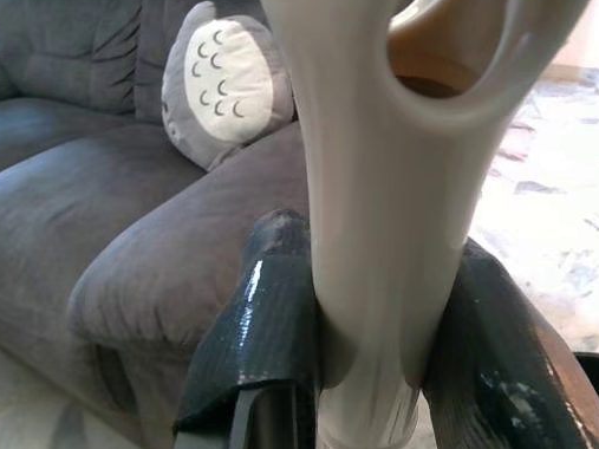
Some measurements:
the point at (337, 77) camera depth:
2.5 inches
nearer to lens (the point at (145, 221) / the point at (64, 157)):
the point at (145, 221)
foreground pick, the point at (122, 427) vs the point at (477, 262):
the point at (477, 262)
